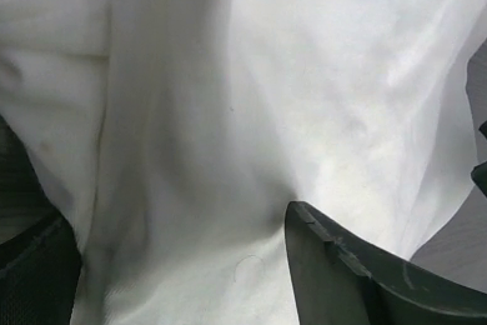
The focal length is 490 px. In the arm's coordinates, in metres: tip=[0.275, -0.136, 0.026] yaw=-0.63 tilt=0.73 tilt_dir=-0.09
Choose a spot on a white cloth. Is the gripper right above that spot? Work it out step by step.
White cloth: at (289, 3)
Spot straight below the gripper: (186, 206)
Error right in the picture ≈ 0.028 m
Error up in the picture ≈ 0.059 m
Picture right, in the arm's axes = (cos(yaw), sin(yaw)) = (cos(-0.63), sin(-0.63)) = (0.808, -0.589)
Picture up, in the arm's axes = (-sin(yaw), cos(yaw)) = (0.589, 0.808)
Move = error right × picture right + error up × picture up = 0.028 × (0.808, -0.589) + 0.059 × (0.589, 0.808) = (0.057, 0.031) m
Goal = tip + move = (0.275, -0.136) + (0.057, 0.031) = (0.332, -0.105) m
Distance to move = √(0.057² + 0.031²) = 0.065 m
Lined up (within 0.02 m)? 0.065 ≥ 0.02, so no
